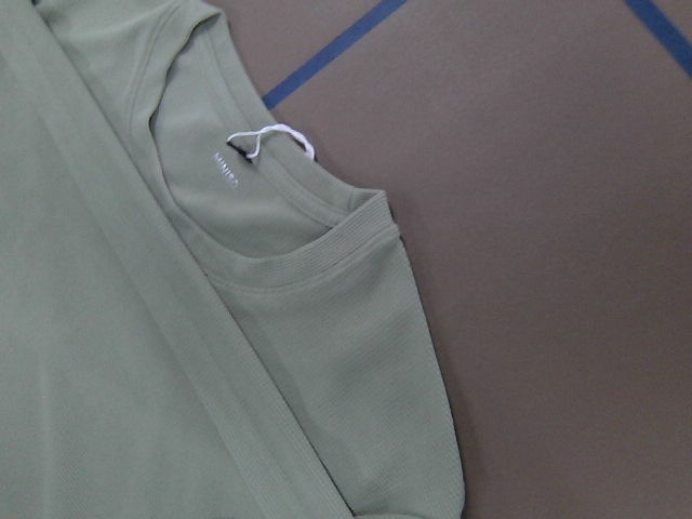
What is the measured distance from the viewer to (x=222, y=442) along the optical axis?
296 mm

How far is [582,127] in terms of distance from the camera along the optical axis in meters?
0.252

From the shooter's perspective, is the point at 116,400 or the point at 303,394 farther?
the point at 116,400

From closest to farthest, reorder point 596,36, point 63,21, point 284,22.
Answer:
point 596,36, point 284,22, point 63,21

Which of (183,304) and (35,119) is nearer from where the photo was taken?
(183,304)

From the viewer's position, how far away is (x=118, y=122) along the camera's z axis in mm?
333

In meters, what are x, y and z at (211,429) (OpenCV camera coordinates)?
(-0.081, 0.103, 0.298)

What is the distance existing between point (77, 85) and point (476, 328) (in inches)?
12.21

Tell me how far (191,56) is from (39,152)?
0.139 m

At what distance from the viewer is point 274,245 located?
0.292 m

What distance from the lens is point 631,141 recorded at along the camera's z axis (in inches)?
9.64

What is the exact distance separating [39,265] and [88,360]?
7.8 cm

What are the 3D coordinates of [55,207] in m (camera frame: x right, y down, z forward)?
(-0.200, -0.035, 0.343)

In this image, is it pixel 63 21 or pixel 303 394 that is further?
pixel 63 21

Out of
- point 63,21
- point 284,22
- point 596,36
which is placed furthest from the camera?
point 63,21

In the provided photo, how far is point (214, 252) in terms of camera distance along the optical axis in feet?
0.994

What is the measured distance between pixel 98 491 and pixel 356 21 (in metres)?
0.331

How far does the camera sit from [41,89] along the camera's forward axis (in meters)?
0.357

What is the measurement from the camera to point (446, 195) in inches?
10.56

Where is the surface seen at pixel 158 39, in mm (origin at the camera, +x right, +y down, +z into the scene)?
(-122, -141, 323)

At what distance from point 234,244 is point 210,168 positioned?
0.050 meters

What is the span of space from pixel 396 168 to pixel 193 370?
171 mm

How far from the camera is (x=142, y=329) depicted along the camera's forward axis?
314mm
